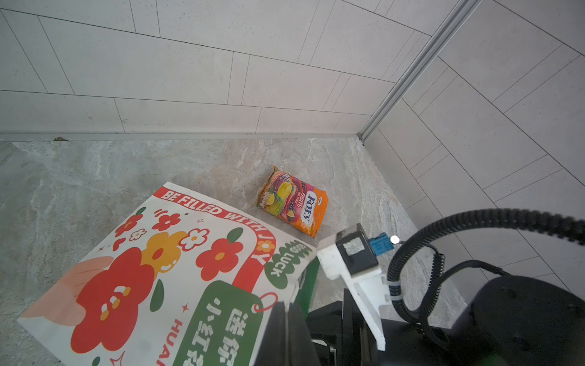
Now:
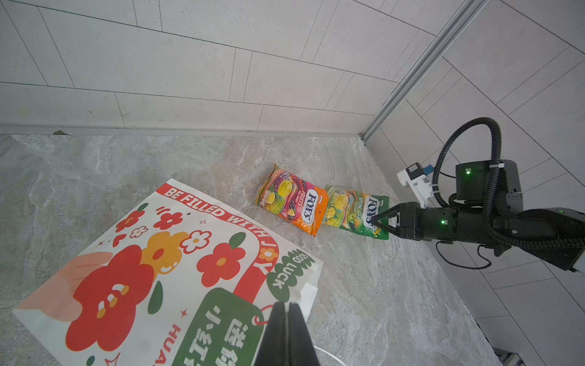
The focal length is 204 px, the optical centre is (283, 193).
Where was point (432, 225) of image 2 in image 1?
moved
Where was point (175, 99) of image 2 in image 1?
[174, 103]
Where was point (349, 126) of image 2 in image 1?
[347, 127]
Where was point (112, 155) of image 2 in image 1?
[112, 160]
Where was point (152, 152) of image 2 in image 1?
[152, 156]
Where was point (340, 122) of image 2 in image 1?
[338, 123]
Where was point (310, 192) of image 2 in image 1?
[309, 194]
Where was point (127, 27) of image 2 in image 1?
[125, 34]
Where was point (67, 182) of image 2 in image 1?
[68, 188]
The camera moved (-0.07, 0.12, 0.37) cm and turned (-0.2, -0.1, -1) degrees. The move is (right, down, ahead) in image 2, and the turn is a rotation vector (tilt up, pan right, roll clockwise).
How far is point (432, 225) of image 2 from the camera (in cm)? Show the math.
Same point in image 1: it moved, so can't triangulate
Depth by eye ≈ 35.6 cm
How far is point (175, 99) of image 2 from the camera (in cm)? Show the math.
Same point in image 1: (174, 103)
Lens distortion: small
Corrected for the turn = (174, 103) rotated by (0.2, 0.1, 1) degrees = (176, 100)
Disparity in x = 176 − 175 = 1 px, too small to triangulate
Depth by eye ≈ 46.7 cm
